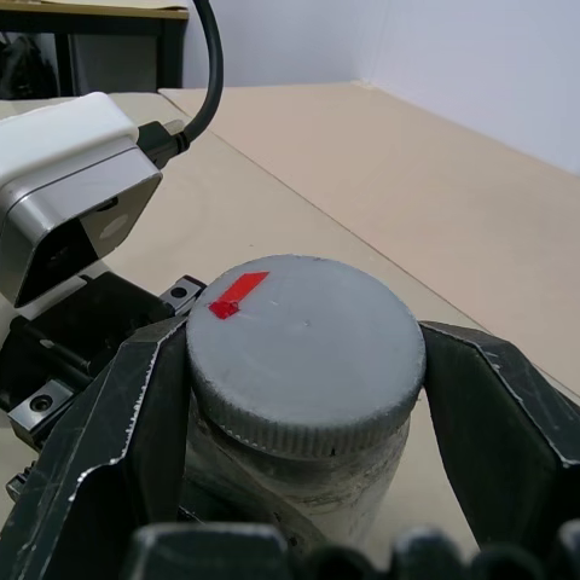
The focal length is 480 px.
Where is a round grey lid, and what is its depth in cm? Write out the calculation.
Location: (309, 357)
Opposite edges: (190, 356), (424, 356)
Apparent span = 424 - 190 = 234 px
Actual span ~ 4.5 cm
Distance from the camera = focal length * actual span / apparent span = 480 * 4.5 / 234 = 9.2 cm
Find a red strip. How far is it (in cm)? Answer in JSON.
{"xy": [222, 307], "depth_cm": 9.9}
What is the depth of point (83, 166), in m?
0.111
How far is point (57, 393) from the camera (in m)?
0.137
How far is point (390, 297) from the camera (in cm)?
10.3
